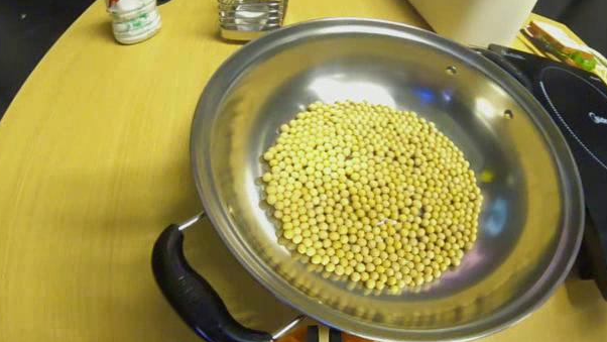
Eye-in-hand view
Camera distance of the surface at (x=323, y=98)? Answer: 259 millimeters
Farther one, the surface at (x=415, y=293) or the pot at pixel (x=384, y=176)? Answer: the pot at pixel (x=384, y=176)
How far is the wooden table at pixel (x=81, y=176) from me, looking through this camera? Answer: 230 millimeters
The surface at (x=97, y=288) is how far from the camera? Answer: 181 millimeters
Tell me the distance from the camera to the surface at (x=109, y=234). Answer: 206 millimeters
